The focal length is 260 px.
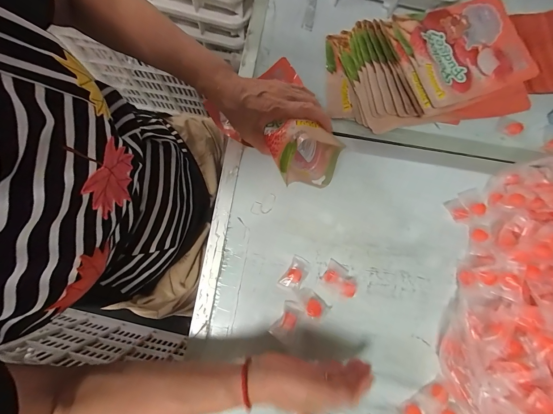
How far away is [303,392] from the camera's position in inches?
10.67

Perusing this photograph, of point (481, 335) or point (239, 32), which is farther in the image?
point (239, 32)

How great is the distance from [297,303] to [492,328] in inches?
10.44

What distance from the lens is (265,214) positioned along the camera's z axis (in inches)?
15.90

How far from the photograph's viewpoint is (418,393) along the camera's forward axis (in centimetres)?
36.7

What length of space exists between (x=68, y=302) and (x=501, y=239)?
55.0 centimetres

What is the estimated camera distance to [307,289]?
1.260 ft

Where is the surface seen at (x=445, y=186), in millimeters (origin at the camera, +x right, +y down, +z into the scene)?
(273, -33, 421)

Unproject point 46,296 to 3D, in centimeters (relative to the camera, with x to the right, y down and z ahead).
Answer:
(-18.1, 7.1, 20.4)

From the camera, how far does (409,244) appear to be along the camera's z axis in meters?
0.403

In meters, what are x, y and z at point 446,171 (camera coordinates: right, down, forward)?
(0.280, -0.059, 0.429)

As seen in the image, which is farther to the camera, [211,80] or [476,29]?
[476,29]

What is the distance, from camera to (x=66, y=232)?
0.699 ft

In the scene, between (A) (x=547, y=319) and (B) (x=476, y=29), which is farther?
(B) (x=476, y=29)

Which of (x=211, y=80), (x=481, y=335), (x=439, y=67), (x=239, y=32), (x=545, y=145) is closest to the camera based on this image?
(x=211, y=80)

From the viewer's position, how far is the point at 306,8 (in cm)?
48.9

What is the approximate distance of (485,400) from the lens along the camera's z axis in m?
0.321

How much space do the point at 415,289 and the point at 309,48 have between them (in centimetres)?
44.4

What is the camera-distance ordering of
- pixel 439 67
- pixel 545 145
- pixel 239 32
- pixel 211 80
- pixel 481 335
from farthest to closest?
pixel 239 32 > pixel 545 145 > pixel 439 67 > pixel 481 335 > pixel 211 80

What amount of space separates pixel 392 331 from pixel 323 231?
0.575 ft

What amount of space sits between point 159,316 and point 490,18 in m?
0.781

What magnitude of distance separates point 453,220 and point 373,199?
13.1 cm

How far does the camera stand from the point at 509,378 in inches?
13.01
